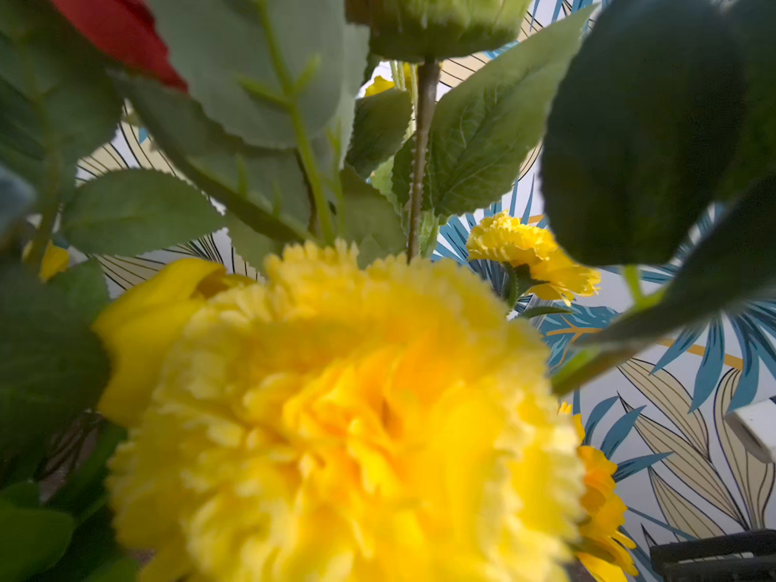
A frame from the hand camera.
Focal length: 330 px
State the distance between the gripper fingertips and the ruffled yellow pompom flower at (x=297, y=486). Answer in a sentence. The distance separating the ruffled yellow pompom flower at (x=297, y=486) from the fingertips is 0.052 metres.
